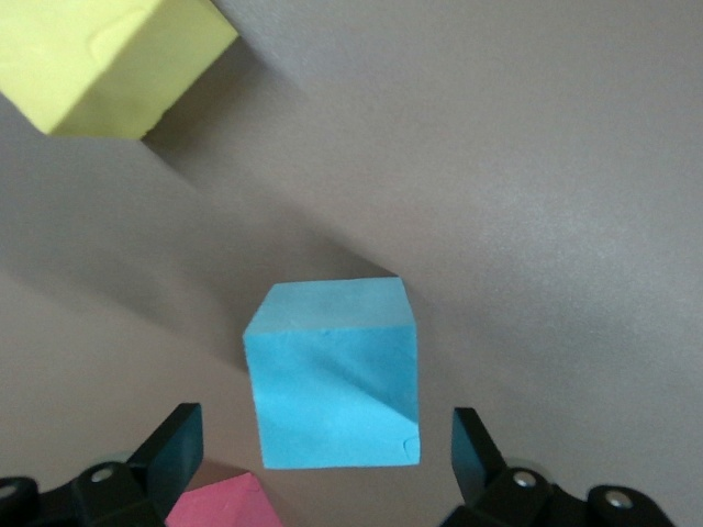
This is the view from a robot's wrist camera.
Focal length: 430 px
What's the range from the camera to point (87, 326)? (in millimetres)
215 mm

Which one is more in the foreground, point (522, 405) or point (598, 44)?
point (598, 44)

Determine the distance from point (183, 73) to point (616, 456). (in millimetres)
283 mm

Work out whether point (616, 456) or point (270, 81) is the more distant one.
point (616, 456)

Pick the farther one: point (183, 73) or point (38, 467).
point (38, 467)

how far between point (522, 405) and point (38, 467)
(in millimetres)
271 mm

